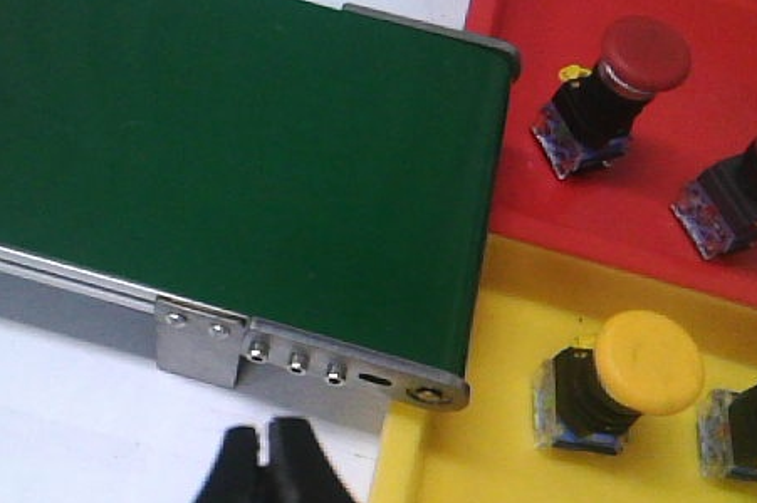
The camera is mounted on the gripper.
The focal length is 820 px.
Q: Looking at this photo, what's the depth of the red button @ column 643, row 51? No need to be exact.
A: I'd say 34 cm.
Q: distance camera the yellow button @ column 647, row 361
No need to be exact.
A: That's 28 cm.
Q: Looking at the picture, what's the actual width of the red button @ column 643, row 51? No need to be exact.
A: Around 4 cm across.
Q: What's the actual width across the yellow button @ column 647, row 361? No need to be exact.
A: Close to 4 cm.
